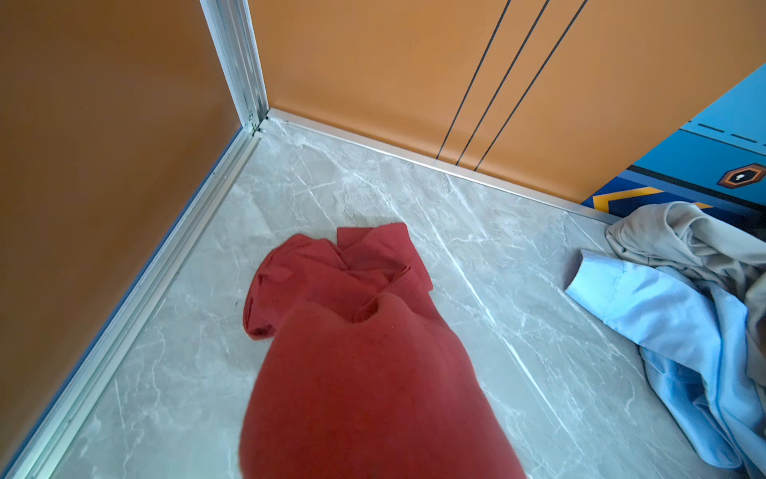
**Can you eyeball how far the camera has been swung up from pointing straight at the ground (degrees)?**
29

